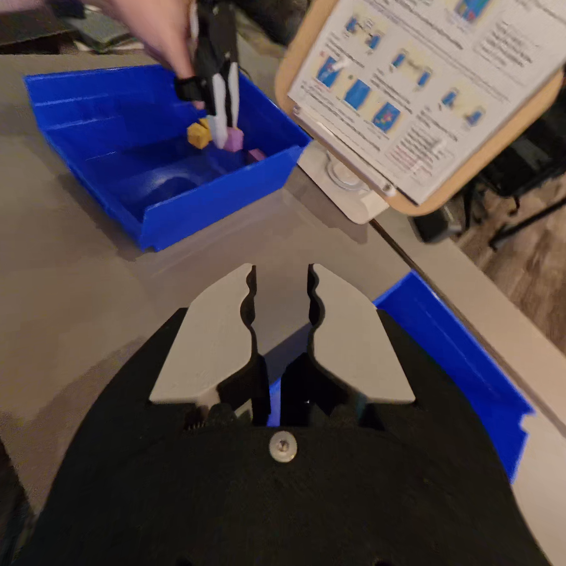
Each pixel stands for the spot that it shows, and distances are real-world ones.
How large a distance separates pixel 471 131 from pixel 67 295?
1.829 ft

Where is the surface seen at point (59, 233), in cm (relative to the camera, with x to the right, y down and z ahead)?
(-28.1, -6.3, 29.9)

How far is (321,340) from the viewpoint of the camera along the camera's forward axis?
0.080 m

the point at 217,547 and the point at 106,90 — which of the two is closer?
the point at 217,547

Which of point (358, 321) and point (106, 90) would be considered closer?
point (358, 321)

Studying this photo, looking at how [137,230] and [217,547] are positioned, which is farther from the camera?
[137,230]

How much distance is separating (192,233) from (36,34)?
0.510m

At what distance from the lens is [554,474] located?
1.214ft

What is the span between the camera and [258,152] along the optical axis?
44.0cm

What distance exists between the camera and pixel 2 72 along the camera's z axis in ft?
1.228

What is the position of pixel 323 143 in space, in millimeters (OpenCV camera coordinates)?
(67, -229, 390)

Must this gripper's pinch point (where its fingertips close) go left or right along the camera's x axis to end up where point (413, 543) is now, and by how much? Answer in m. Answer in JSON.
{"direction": "right", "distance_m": 0.021}

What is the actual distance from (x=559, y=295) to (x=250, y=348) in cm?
295.7

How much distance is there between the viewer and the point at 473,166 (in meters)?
0.337

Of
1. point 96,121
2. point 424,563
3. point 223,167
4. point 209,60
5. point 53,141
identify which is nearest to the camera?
point 424,563

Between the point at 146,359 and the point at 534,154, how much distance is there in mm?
2227

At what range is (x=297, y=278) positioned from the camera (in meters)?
0.381

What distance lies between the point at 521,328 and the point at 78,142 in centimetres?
85.7

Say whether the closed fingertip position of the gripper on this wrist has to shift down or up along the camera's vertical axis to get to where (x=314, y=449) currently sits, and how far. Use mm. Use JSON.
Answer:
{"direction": "down", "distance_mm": 43}

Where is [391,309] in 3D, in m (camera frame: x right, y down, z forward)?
(0.167, 0.041, 0.365)

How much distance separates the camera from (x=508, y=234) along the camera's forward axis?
1.949 meters

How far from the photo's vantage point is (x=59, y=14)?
307mm

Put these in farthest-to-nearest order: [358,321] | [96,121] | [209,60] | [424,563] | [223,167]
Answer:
[223,167]
[96,121]
[209,60]
[358,321]
[424,563]

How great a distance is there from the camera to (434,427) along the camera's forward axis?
57 millimetres

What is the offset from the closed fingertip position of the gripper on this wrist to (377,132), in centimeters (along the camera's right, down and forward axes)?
(14.6, -22.4, 22.2)

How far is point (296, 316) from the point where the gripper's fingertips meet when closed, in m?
0.215

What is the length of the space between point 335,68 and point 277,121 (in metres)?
0.112
